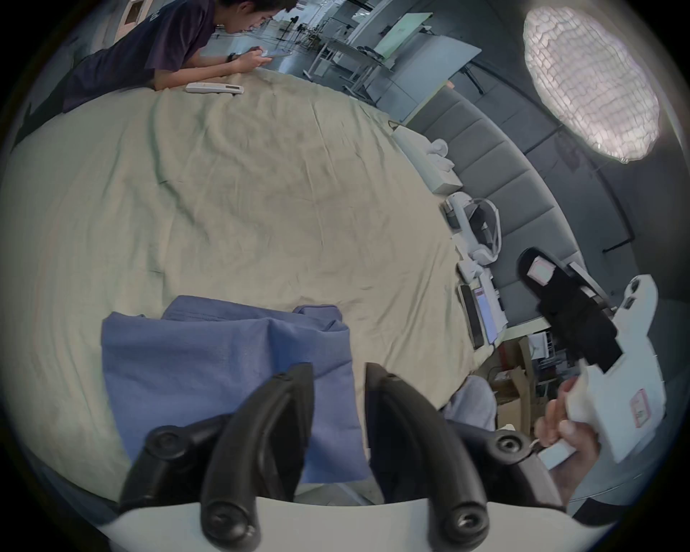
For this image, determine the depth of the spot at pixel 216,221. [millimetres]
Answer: 201 mm from the camera.
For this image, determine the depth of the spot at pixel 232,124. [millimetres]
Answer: 272 mm from the camera.
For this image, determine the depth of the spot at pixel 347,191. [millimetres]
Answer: 352 mm from the camera.
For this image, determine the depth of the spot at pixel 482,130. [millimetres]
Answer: 556 mm from the camera.
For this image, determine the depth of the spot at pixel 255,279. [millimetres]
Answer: 204 mm from the camera.
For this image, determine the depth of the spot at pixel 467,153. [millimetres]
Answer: 638 mm from the camera.
